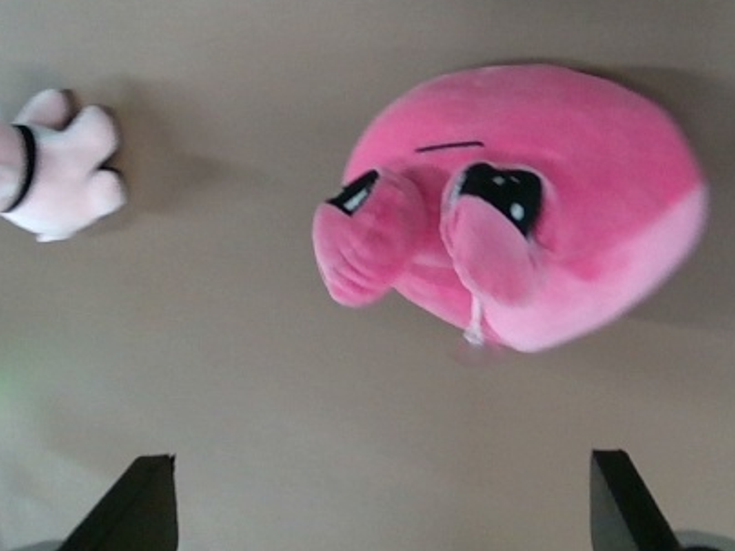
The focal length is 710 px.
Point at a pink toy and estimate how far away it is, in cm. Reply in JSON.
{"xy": [524, 200], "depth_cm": 26.3}
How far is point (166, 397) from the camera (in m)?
0.697
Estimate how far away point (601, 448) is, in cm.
48.5
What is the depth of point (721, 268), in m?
0.407
